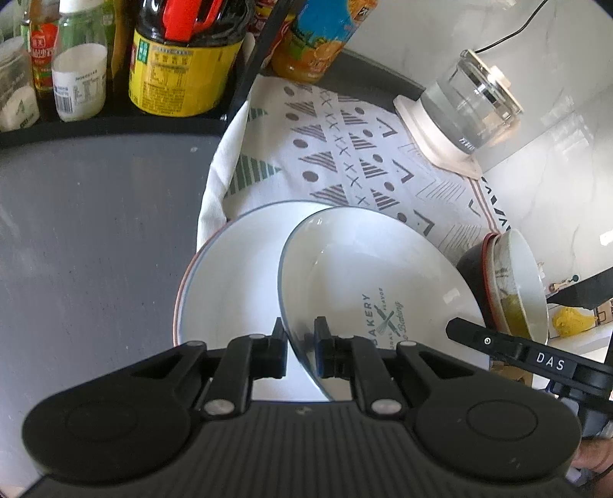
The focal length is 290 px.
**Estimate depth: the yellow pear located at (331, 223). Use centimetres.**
no yellow pear in this image

